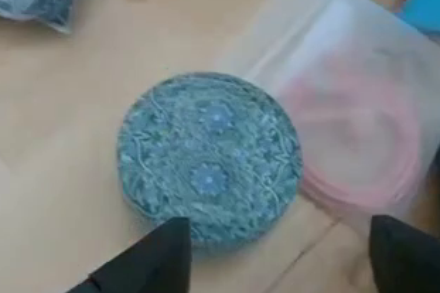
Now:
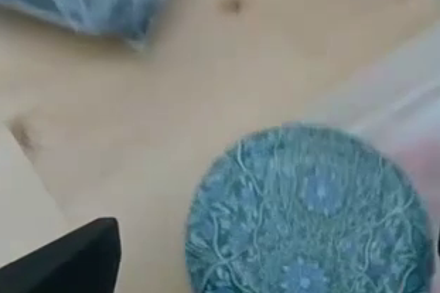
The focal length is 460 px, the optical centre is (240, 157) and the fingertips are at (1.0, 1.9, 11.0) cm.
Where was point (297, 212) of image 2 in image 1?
[199, 133]
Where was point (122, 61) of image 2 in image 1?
[49, 46]
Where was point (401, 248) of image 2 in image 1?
[276, 151]
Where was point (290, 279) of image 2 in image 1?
[198, 178]
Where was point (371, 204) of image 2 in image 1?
[253, 123]
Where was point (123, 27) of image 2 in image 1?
[48, 14]
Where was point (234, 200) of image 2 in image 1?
[151, 127]
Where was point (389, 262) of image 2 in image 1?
[269, 161]
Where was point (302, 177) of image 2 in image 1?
[201, 108]
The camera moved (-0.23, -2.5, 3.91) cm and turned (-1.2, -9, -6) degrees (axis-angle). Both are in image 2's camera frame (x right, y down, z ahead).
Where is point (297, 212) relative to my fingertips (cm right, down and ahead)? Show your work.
Match in image 1: (199, 133)
Lens distortion: small
Without the rotation = (199, 133) rotated by (1.2, 9, 6) degrees = (275, 123)
Shift in y = 123 − 212 = -89 px
Pixels from centre = 123 − 157 = -34 px
Depth = (focal length × move down − pixels from centre × move ahead) / shift = (460 × (-2.5) − (-34) × 3.91) / (-89) = (-1150 − (-132.94)) / (-89) = -1017.06 / (-89) = 11.4 cm
Right of the camera = (x − centre x) × depth / focal length = (297 − 240) × 11.4 / 460 = 1.4 cm
Down from the camera = (y − centre y) × depth / focal length = (212 − 157) × 11.4 / 460 = 1.4 cm
From the fingertips = (right, down, depth) − fingertips = (1.4, 1.4, 11.4) − (1.0, 1.9, 11.0) = (0.4, -0.5, 0.4) cm
Is that point where the fingertips would close? maybe
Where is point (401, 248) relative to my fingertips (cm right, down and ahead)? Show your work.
Match in image 1: (276, 151)
Lens distortion: small
Without the rotation = (276, 151) rotated by (1.2, 9, 6) degrees = (351, 149)
Shift in y = 149 − 248 = -99 px
Pixels from centre = 149 − 157 = -8 px
Depth = (focal length × move down − pixels from centre × move ahead) / shift = (460 × (-2.5) − (-8) × 3.91) / (-99) = (-1150 − (-31.28)) / (-99) = -1118.72 / (-99) = 11.3 cm
Right of the camera = (x − centre x) × depth / focal length = (401 − 240) × 11.3 / 460 = 4.0 cm
Down from the camera = (y − centre y) × depth / focal length = (248 − 157) × 11.3 / 460 = 2.2 cm
From the fingertips = (right, down, depth) − fingertips = (4.0, 2.2, 11.3) − (1.0, 1.9, 11.0) = (3.0, 0.3, 0.3) cm
Is that point where the fingertips would close? maybe
